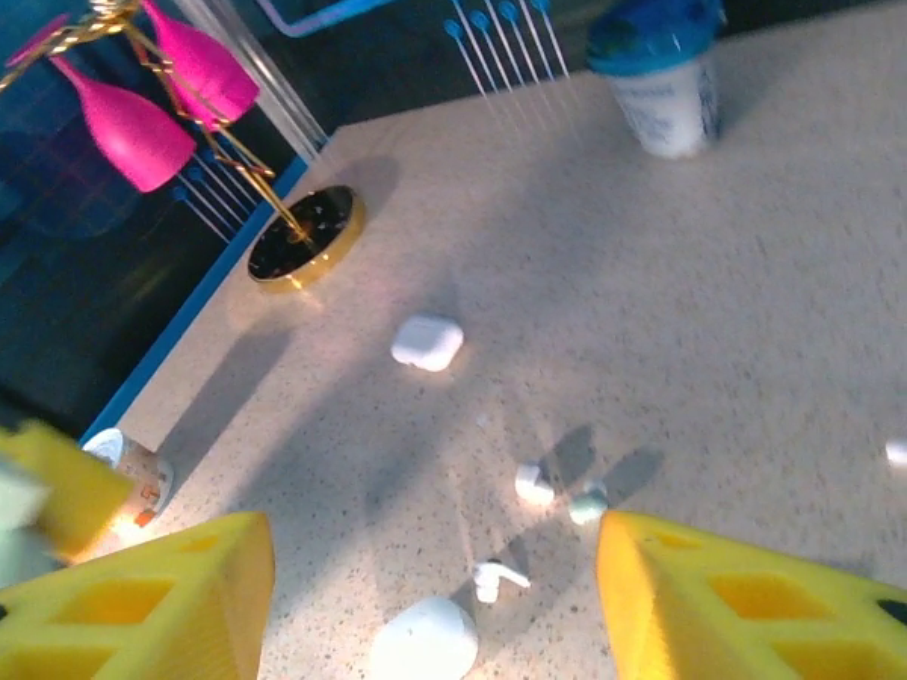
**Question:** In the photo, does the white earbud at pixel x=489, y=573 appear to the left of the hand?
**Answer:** no

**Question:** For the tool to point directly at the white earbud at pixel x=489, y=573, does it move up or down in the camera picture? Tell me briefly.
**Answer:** Down, in the image.

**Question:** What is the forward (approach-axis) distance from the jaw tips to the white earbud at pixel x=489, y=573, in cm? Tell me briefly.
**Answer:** Around 16.2 cm to go.

